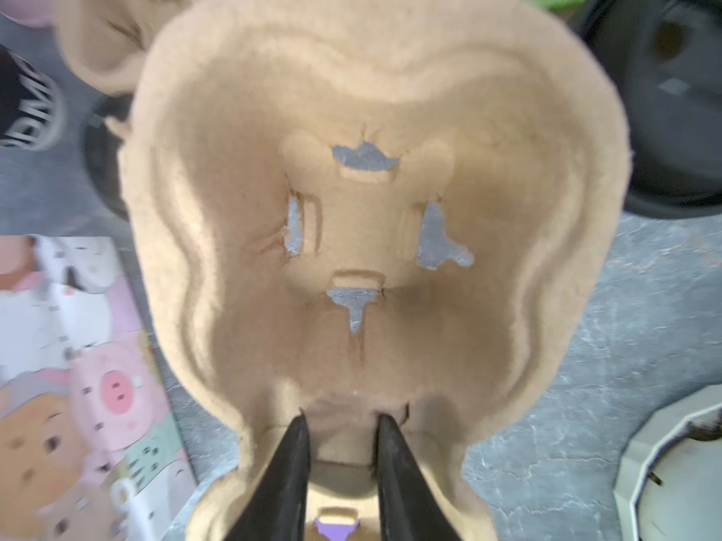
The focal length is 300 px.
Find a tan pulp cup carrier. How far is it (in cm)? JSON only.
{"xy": [470, 85], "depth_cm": 5.9}
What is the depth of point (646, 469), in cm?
19.9
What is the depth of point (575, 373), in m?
0.217
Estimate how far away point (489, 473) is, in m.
0.227
